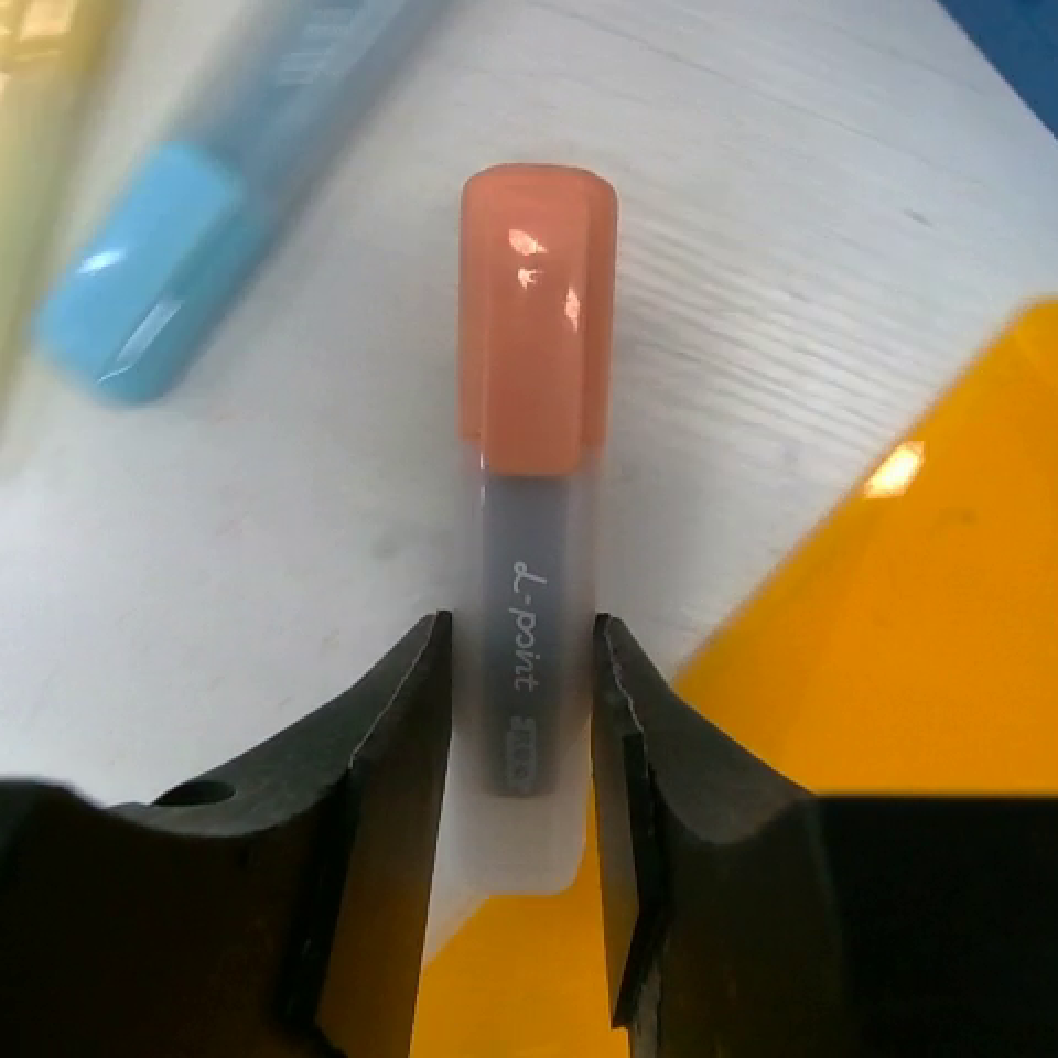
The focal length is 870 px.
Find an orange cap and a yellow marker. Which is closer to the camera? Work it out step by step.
Orange cap: at (538, 221), depth ≈ 11.8 cm
Yellow marker: at (14, 60), depth ≈ 13.8 cm
Comparison: 11.8 < 13.8
Closer to the camera: orange cap
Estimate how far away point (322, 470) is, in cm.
16.4
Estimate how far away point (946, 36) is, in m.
0.148
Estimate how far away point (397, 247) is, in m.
0.157
